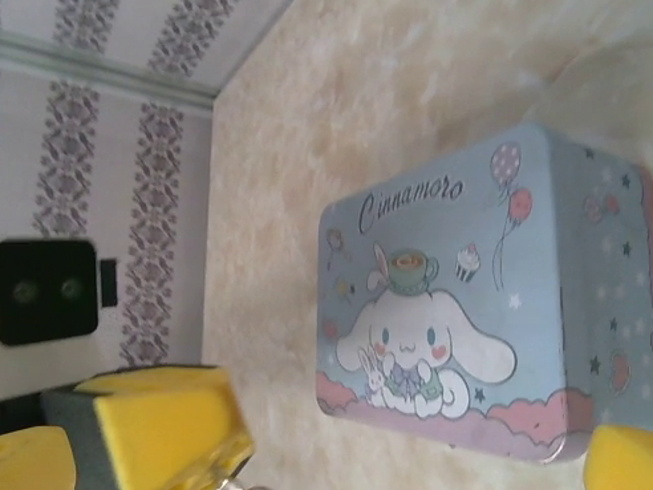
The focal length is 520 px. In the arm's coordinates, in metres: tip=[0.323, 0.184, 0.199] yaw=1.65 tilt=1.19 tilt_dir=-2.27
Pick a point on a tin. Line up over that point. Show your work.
Tin: at (501, 291)
Spot straight below the gripper: right of the picture
Error right in the picture ~ -0.055 m
Error up in the picture ~ 0.050 m
Picture right, in the arm's axes = (cos(yaw), sin(yaw)) = (cos(1.65), sin(1.65)) = (-0.079, 0.997)
Picture up, in the arm's axes = (-sin(yaw), cos(yaw)) = (-0.997, -0.079)
Move = error right * picture right + error up * picture up = -0.055 * (-0.079, 0.997) + 0.050 * (-0.997, -0.079) = (-0.046, -0.059) m
New position = tip + move = (0.323, 0.184) + (-0.046, -0.059) = (0.277, 0.125) m
Length of the move = sqrt((-0.046)**2 + (-0.059)**2) = 0.075 m
Lined up to begin with (within 0.02 m)? 0.075 >= 0.02, so no
